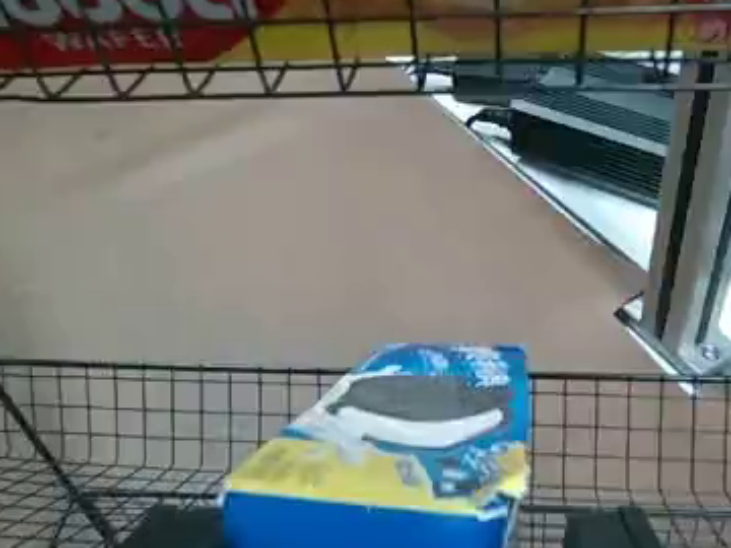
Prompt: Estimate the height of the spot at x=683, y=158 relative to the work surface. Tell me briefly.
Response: Its height is 15.7cm.

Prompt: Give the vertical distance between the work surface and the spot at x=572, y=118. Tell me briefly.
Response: It's 4.9cm up.

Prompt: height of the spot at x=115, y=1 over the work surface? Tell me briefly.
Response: Its height is 36.9cm.

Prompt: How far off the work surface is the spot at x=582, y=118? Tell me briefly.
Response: It's 4.9cm up.

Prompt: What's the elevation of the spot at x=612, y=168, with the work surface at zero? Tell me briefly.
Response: It's 1.7cm up.

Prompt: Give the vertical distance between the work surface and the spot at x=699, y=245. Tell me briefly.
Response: Its height is 10.4cm.

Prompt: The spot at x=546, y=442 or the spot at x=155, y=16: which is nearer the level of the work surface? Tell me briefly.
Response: It's the spot at x=546, y=442.

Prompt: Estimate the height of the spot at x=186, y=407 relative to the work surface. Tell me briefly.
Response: Its height is 0.0cm.

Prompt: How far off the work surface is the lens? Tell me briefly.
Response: It's 42.1cm up.

